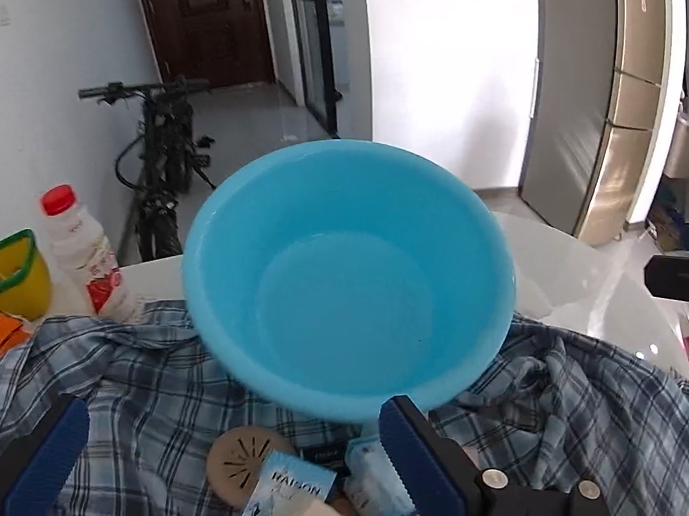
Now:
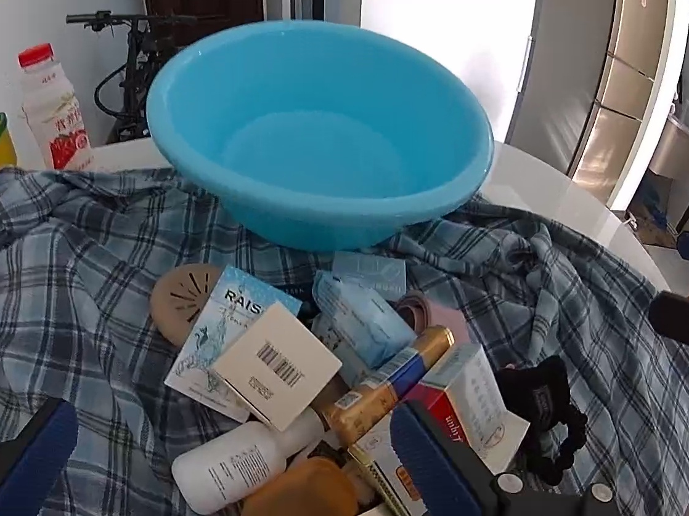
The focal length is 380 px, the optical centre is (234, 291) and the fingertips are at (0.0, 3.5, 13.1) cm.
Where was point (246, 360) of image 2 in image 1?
out of view
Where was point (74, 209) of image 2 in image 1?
[123, 370]
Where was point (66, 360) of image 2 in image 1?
out of view
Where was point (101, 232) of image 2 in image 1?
[152, 391]
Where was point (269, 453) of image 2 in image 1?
out of view
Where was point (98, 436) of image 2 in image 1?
out of view
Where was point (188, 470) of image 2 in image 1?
out of view
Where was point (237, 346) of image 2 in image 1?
out of view
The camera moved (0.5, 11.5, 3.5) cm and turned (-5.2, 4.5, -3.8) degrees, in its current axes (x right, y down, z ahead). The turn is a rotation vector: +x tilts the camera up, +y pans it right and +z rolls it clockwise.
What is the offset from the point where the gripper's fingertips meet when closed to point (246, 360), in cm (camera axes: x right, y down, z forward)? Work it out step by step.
Match in image 1: out of view, so can't triangulate
Estimated depth ≈ 19.0 cm
Right of the camera = (x − centre x) × depth ÷ focal length = (246 − 234) × 19.0 ÷ 380 = 0.6 cm
Down from the camera = (y − centre y) × depth ÷ focal length = (360 − 291) × 19.0 ÷ 380 = 3.5 cm
From the fingertips = (right, down, depth) − fingertips = (0.6, 3.5, 19.0) − (0.0, 3.5, 13.1) = (0.6, 0.0, 5.9) cm
Would the fingertips close on that exact spot? no
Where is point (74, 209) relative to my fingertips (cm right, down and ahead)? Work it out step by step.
Match in image 1: (123, 370)
Lens distortion: too large to triangulate
Estimated depth ≈ 32.5 cm
Right of the camera ≈ -14.9 cm
Down from the camera ≈ -7.7 cm
From the fingertips = (right, down, depth) − fingertips = (-14.9, -7.7, 32.5) − (0.0, 3.5, 13.1) = (-14.9, -11.2, 19.4) cm
Would the fingertips close on that exact spot? no
